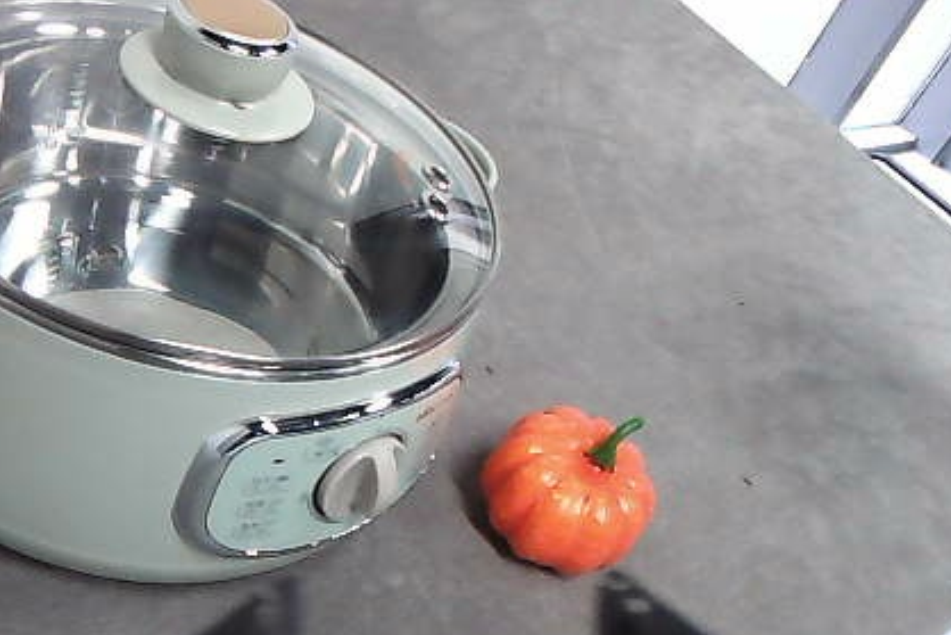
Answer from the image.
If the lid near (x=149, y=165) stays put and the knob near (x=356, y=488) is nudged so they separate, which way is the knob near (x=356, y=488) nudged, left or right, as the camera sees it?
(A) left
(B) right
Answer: B
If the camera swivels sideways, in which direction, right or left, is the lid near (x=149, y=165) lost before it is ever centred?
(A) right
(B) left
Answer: A
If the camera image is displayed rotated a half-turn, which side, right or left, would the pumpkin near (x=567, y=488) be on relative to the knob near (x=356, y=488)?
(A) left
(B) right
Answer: A
